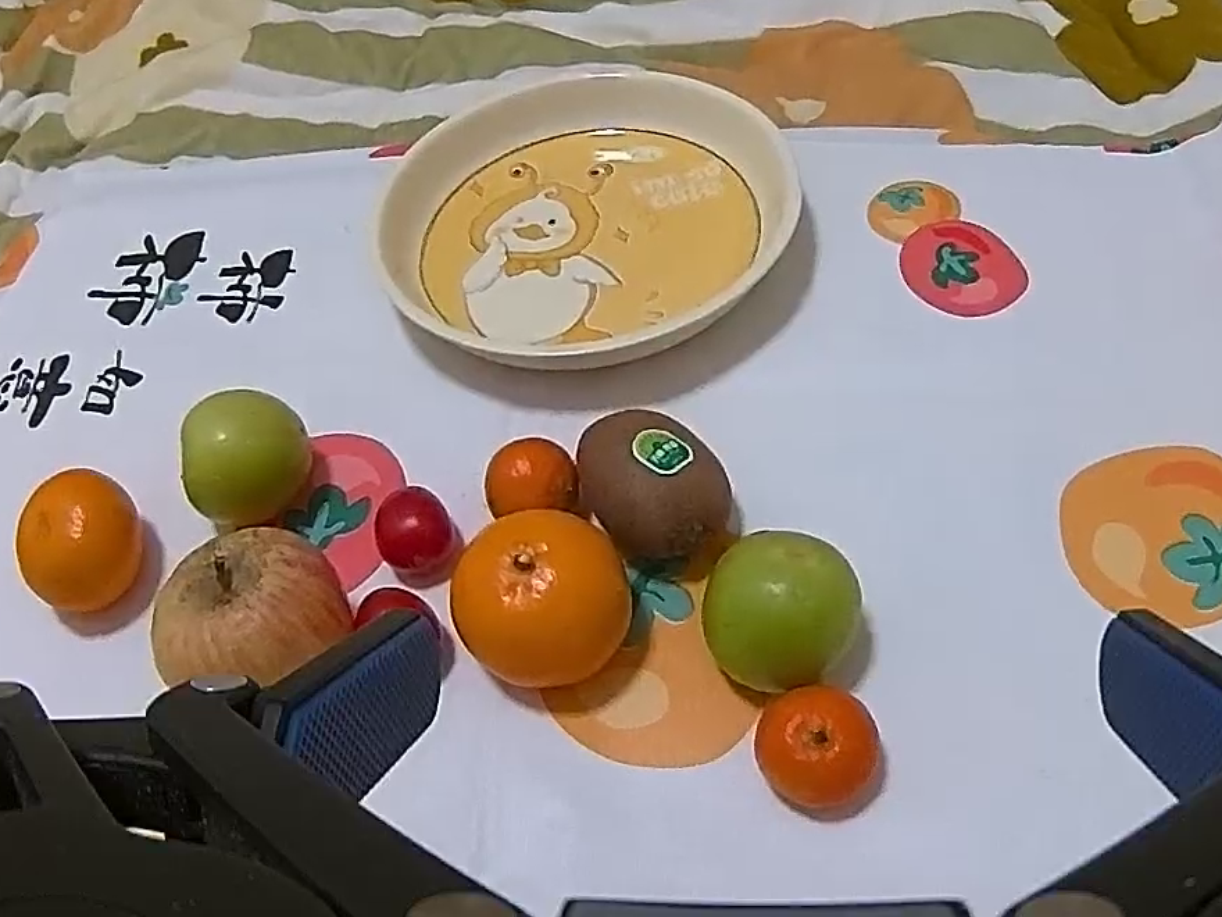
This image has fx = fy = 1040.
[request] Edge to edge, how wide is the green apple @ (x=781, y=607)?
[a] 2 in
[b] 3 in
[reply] [a] 2 in
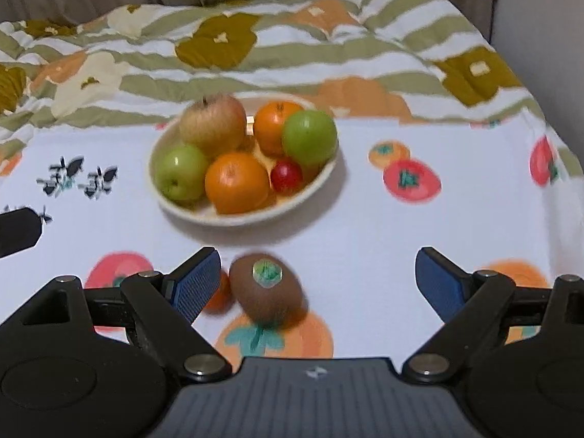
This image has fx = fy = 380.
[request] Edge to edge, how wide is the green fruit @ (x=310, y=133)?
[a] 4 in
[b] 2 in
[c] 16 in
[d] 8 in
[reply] [b] 2 in
